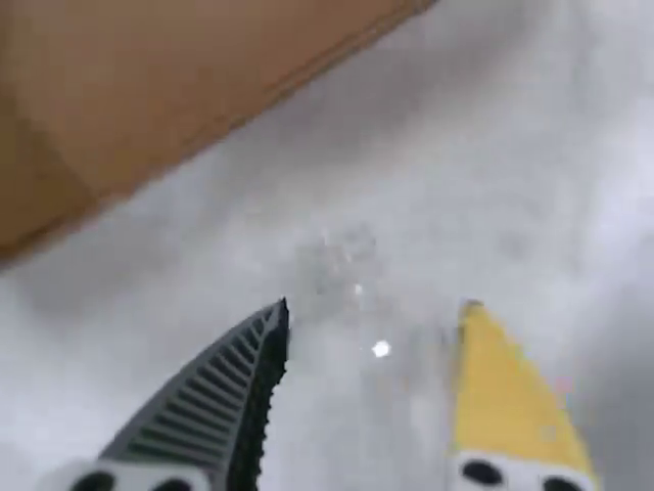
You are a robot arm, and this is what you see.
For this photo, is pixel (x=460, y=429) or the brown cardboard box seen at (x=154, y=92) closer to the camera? pixel (x=460, y=429)
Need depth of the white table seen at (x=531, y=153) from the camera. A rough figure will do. 117 millimeters
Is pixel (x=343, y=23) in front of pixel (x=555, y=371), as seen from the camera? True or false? true
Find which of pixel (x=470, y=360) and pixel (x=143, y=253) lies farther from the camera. pixel (x=143, y=253)
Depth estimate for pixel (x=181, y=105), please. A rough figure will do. 112 millimeters
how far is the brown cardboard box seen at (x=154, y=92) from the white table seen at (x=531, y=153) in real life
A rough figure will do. 94 millimeters
